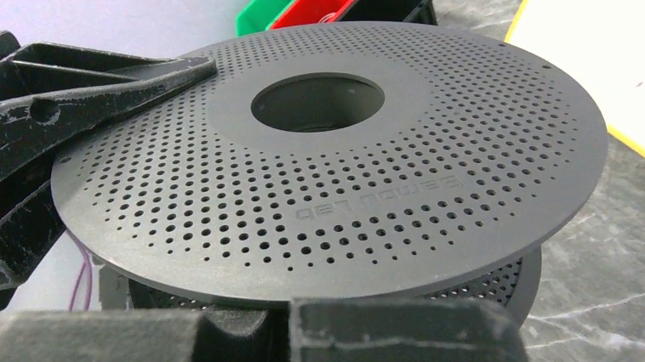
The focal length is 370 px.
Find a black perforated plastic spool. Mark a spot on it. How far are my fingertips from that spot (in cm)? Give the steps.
Where the fingertips would meet: at (299, 248), depth ≈ 14.9 cm
Black perforated plastic spool: at (250, 214), depth ≈ 9.7 cm
Ahead = object depth - fingertip depth = 9.7 - 14.9 = -5.2 cm
Right of the fingertips ≈ -1.1 cm
Down from the fingertips ≈ -1.5 cm
Straight-line distance = sqrt(ahead^2 + right^2 + down^2) = sqrt((-5.2)^2 + (-1.1)^2 + (-1.5)^2) = 5.5 cm
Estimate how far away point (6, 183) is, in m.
0.118
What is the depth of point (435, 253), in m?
0.081
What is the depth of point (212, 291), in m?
0.079
